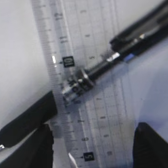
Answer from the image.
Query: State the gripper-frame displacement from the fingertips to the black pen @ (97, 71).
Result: 0.1 inches to the right, 1.2 inches up and 0.1 inches forward.
